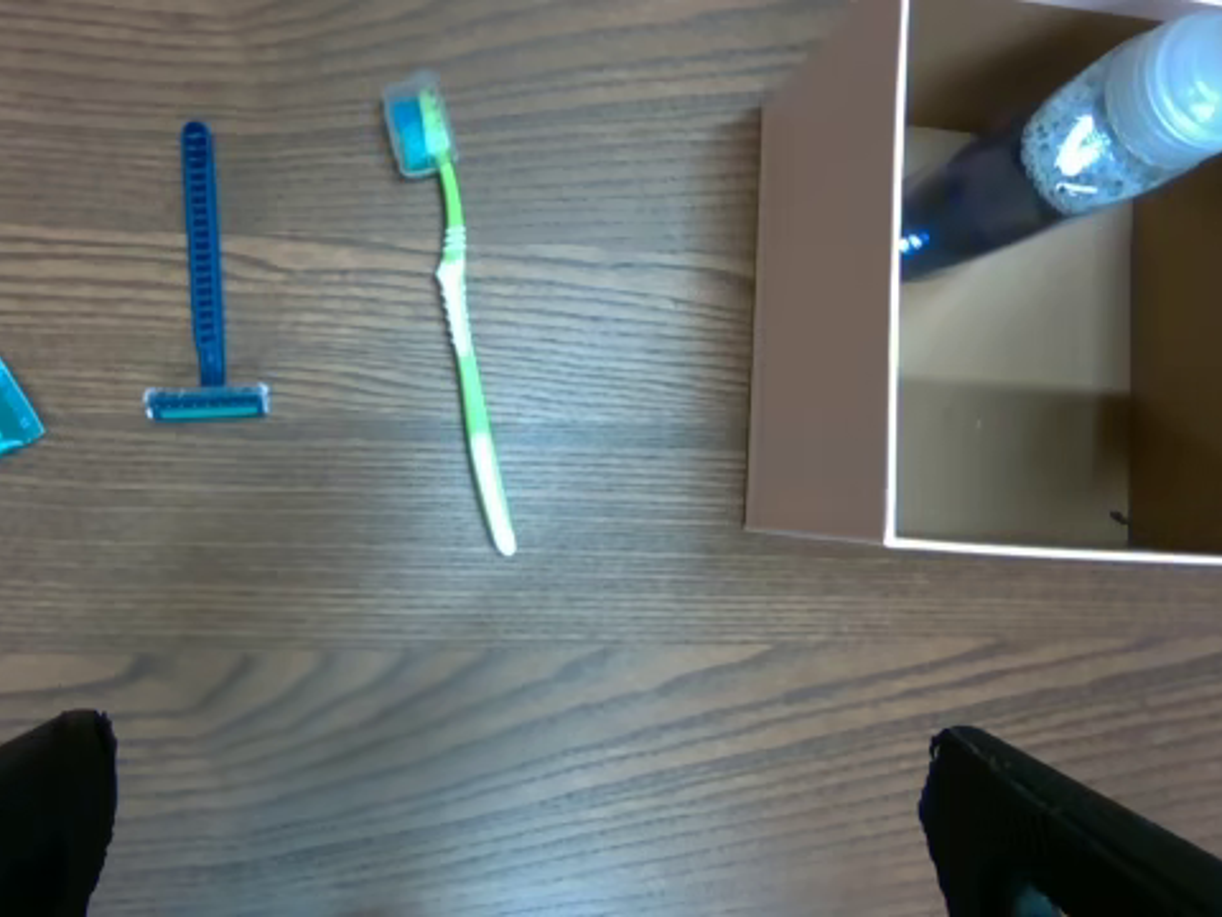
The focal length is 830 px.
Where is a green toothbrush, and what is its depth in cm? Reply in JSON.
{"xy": [416, 123], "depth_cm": 32.1}
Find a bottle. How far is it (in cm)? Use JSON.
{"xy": [1169, 100], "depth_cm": 23.8}
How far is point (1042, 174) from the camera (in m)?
0.265
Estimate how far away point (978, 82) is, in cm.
32.2
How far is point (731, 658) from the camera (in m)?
0.342
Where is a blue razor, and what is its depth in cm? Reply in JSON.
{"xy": [212, 403], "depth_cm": 30.5}
